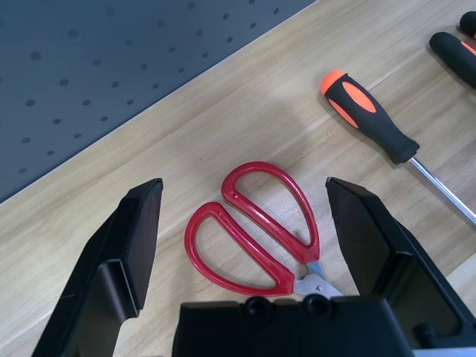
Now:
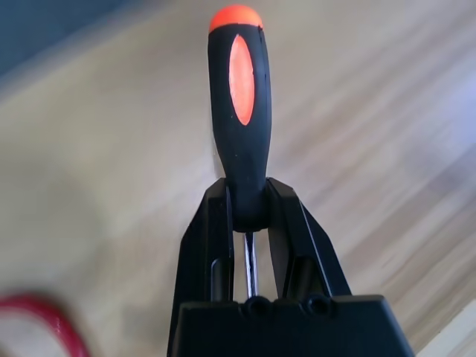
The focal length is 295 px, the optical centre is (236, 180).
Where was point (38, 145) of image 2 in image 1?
[263, 95]
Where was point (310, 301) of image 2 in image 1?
on the gripper
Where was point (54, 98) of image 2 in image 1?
[271, 68]
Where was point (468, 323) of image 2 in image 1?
out of view
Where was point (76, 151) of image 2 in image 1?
[287, 98]
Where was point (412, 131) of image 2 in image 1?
out of view
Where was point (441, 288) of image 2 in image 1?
out of view
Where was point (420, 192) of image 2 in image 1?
out of view
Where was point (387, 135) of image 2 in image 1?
out of view
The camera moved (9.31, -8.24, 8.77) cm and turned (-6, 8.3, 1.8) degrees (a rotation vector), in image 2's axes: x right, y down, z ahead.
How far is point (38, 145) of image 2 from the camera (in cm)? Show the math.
In image 1: (263, 95)
Lens distortion: small
Without the rotation = (263, 95) rotated by (6, -8.3, -1.8) degrees = (217, 60)
Disparity in x = 217 - 38 = 179 px
Pixels from centre = 217 - 236 = -19 px
Depth = (focal length * move right - pixels from centre * move ahead) / disparity = (295 * 9.31 - (-19) * 8.77) / 179 = (2746.45 - (-166.63)) / 179 = 2913.08 / 179 = 16.3 cm
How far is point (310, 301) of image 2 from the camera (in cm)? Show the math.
In image 1: it moves with the camera, so can't triangulate
Depth: about 6.3 cm
